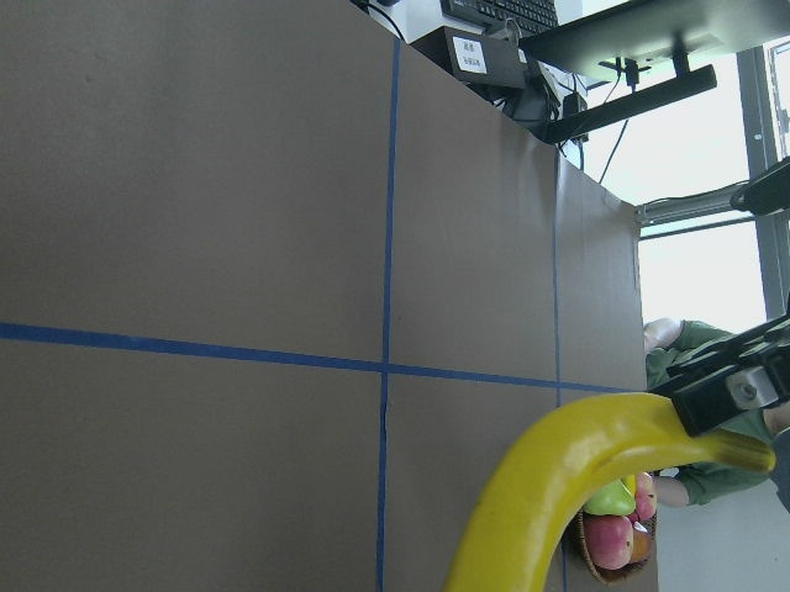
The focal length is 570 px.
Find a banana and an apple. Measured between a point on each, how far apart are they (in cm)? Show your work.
Banana: at (514, 533), depth ≈ 24.4 cm
Apple: at (607, 533), depth ≈ 83.8 cm
Gap across the image ≈ 35.8 cm
Depth gap = 83.8 − 24.4 = 59.4 cm
Straight-line distance = √(gap across the image² + depth gap²) = √(35.8² + 59.4²) = 69.4 cm
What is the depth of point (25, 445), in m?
0.361
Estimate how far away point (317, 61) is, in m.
0.588
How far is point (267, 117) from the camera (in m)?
0.532
